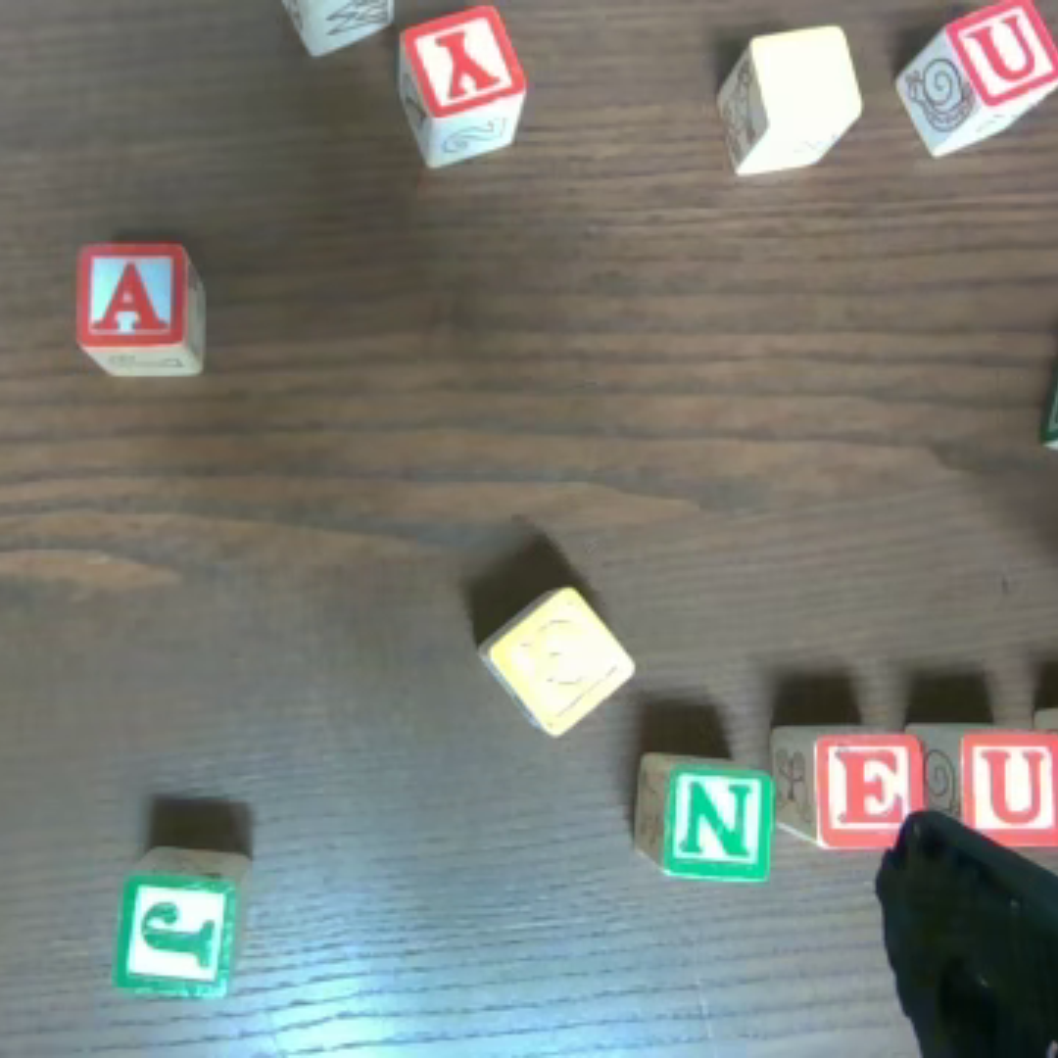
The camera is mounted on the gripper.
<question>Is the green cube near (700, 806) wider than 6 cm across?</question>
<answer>No</answer>
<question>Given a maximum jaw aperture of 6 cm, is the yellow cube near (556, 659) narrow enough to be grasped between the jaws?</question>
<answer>Yes</answer>
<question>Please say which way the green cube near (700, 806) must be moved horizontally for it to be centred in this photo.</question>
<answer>Left</answer>
